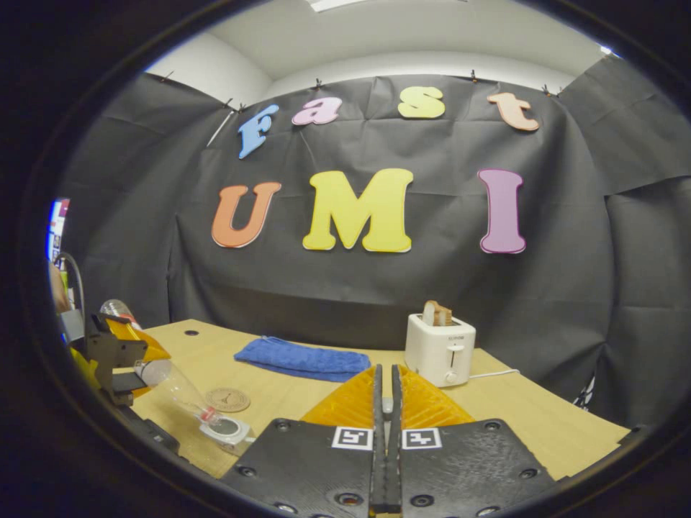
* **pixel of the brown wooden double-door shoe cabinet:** not in this picture
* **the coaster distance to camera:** 32.4 centimetres
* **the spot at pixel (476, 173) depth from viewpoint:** 59.0 centimetres
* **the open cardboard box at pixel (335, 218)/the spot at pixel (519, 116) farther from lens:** not in frame
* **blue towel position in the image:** (302, 357)
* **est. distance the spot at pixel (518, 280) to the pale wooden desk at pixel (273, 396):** 69.9 centimetres
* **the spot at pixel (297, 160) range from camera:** 81.4 centimetres
